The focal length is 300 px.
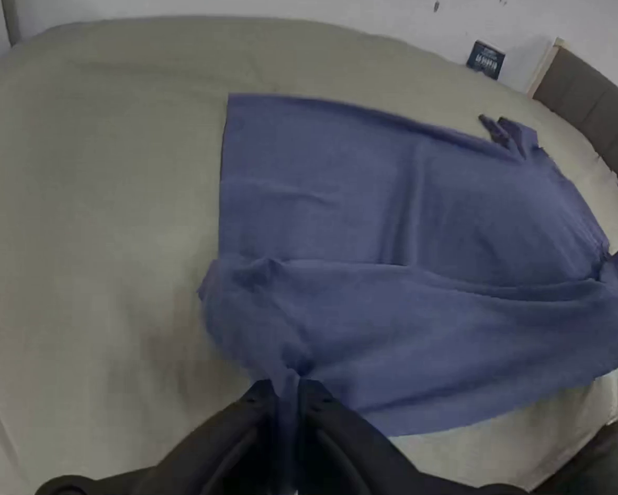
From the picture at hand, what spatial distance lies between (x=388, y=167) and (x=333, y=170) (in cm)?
6.4

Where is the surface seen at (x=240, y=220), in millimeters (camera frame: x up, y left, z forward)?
(21, 53, 225)

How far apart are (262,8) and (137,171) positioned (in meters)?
0.918

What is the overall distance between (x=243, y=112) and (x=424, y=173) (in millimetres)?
211

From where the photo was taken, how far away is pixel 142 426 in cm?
13.1

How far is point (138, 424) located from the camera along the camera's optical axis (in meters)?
0.130

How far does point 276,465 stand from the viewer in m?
0.082

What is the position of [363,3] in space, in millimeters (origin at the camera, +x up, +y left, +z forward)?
(848, -204, 801)

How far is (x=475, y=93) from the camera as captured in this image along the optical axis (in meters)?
0.644

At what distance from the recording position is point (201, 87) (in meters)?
0.345

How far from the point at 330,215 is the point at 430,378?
14.6 centimetres

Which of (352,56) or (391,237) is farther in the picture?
(352,56)

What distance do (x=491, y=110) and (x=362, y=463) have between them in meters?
0.787

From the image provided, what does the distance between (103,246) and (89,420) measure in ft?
0.411

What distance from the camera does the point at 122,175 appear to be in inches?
9.08

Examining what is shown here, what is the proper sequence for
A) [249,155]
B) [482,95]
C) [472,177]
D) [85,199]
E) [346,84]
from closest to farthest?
[85,199], [249,155], [472,177], [346,84], [482,95]

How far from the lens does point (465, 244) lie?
26.0 cm

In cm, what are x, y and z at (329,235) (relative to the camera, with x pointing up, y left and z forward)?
(0.9, -1.6, 22.9)

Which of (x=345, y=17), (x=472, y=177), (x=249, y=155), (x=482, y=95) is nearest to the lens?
(x=249, y=155)

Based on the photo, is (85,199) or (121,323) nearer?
(121,323)

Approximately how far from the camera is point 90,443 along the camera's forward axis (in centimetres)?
11.4

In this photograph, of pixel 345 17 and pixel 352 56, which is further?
pixel 345 17

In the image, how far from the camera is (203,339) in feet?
0.555
